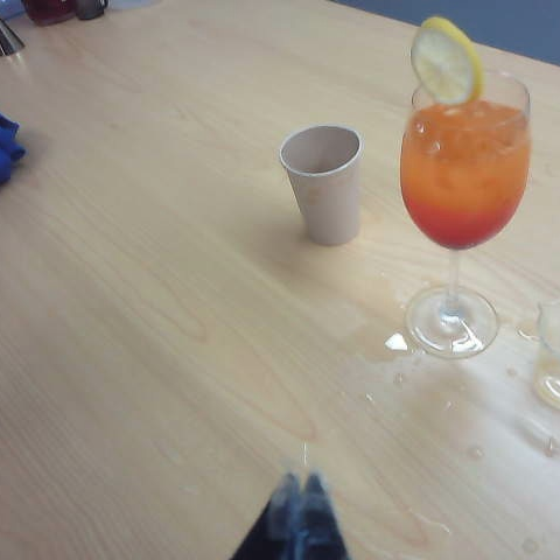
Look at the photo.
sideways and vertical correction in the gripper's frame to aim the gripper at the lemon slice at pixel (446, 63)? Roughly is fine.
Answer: right by 6 cm; up by 3 cm
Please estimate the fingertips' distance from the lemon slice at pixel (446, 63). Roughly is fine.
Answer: 27 cm
